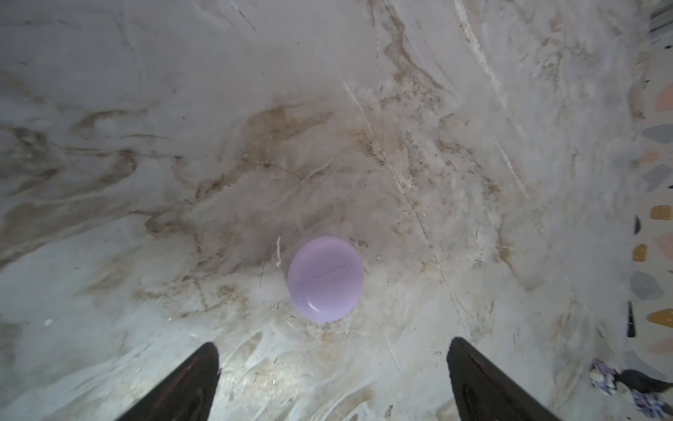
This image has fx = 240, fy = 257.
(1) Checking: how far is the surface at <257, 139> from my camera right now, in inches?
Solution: I'd estimate 5.8 in.
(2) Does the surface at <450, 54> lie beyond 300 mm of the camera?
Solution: No.
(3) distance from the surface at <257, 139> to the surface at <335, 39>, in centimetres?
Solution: About 8.8 cm.
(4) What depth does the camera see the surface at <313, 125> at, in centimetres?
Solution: Roughly 15.9 cm from the viewpoint.
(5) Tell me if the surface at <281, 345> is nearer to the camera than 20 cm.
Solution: Yes.
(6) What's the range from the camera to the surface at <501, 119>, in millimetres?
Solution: 228 mm, roughly.
